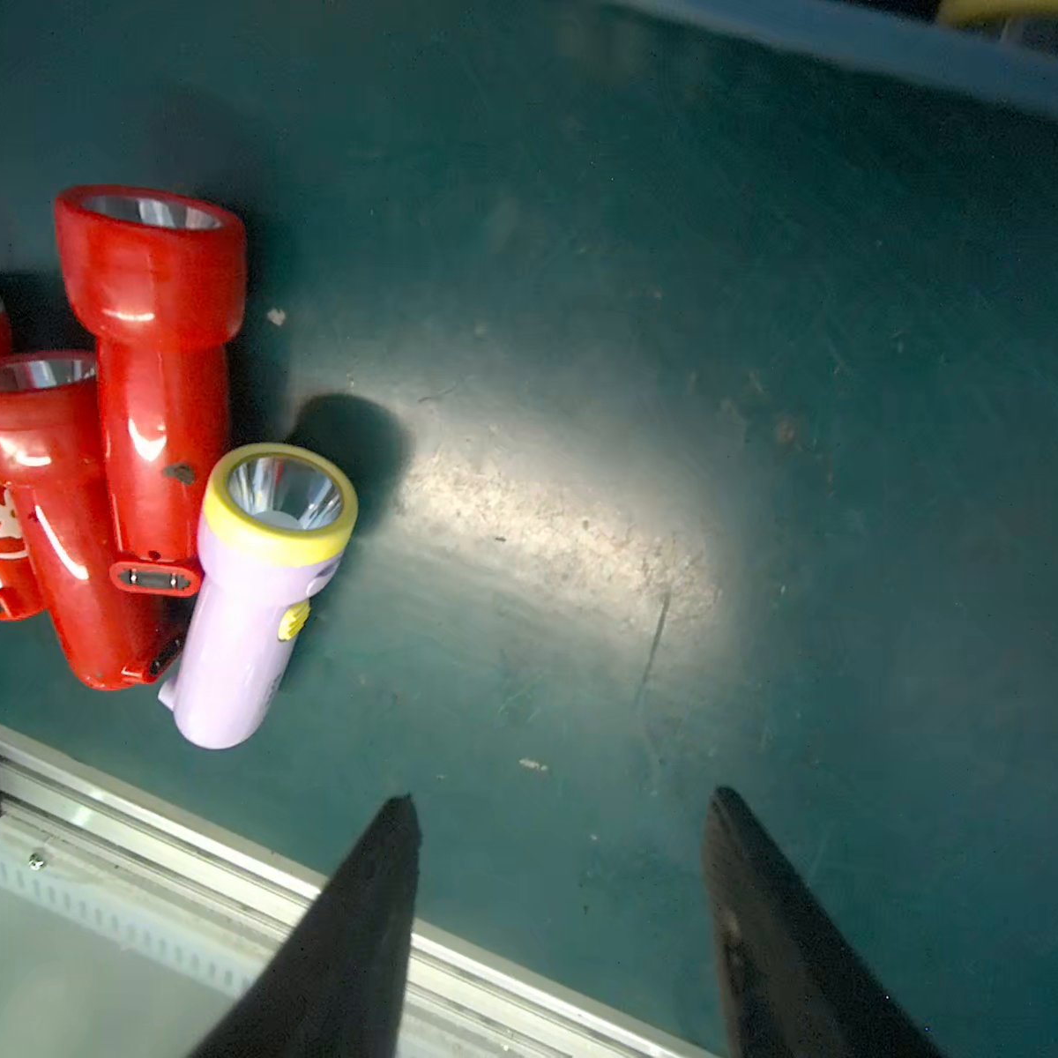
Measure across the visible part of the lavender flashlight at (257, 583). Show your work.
Real size ≈ 12.0 cm
Edges: (211, 748), (296, 448)
Size in the image = √((296 - 211)² + (748 - 448)²) = 312 px
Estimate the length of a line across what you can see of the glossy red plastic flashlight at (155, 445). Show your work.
Real size ≈ 11.9 cm
Edges: (148, 190), (160, 593)
Size in the image = √((160 - 148)² + (593 - 190)²) = 403 px
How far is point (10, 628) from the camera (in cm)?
28.6
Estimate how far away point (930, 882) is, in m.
0.23
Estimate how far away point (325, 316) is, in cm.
19.6
